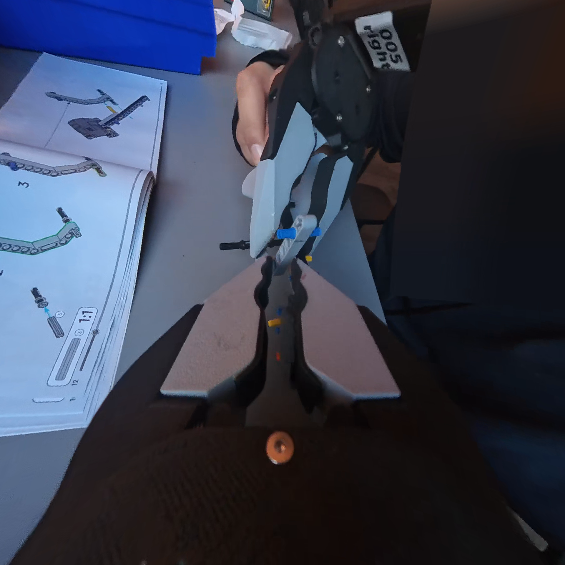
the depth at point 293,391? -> It's about 16.6 cm away.
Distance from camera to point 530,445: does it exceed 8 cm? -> Yes.
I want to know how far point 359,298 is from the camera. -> That's 22.8 cm.
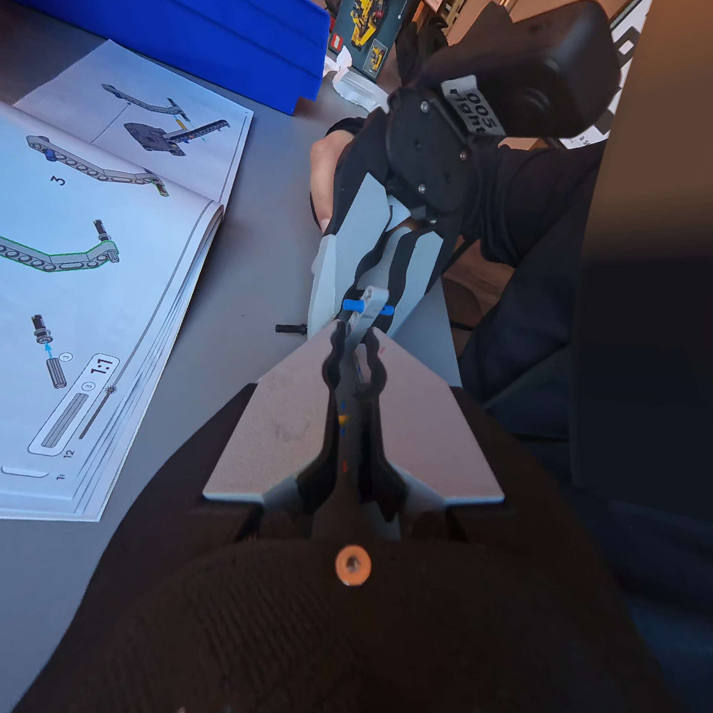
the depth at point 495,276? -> It's about 223.8 cm away.
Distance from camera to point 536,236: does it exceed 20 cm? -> Yes.
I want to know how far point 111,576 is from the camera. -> That's 5.2 cm.
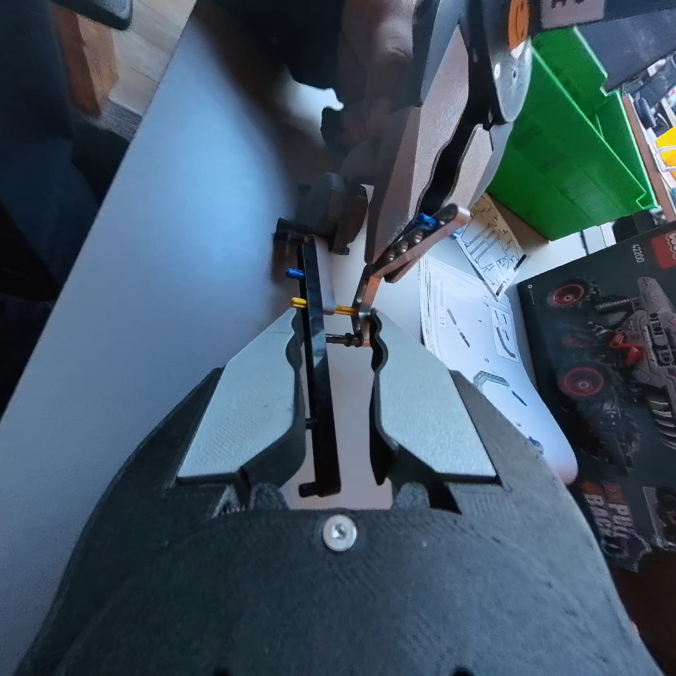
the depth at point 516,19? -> It's about 14.1 cm away.
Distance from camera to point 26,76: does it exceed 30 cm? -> No.
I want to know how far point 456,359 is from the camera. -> That's 23.0 cm.
